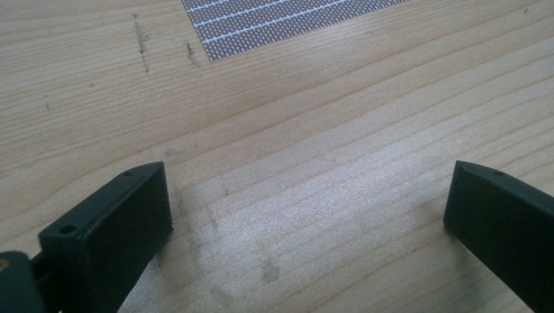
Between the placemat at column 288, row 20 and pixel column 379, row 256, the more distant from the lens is the placemat at column 288, row 20.
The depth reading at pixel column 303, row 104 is 120 mm.
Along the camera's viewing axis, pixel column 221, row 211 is 101 mm out.
